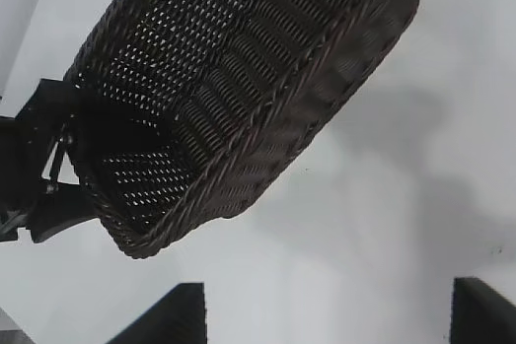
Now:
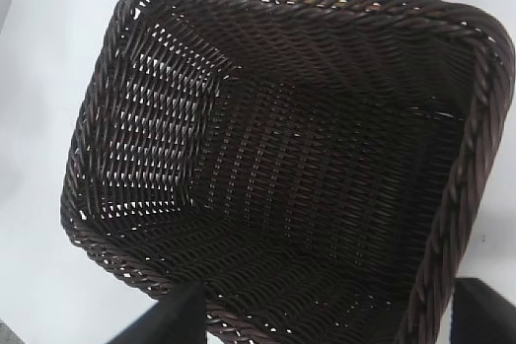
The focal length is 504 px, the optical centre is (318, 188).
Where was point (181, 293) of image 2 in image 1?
on the gripper
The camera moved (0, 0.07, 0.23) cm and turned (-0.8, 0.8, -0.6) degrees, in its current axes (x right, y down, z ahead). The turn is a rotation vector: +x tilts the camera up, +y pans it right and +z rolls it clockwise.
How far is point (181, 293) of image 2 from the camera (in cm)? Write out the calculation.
Match in image 1: it moves with the camera, so can't triangulate
Depth ≈ 11.0 cm
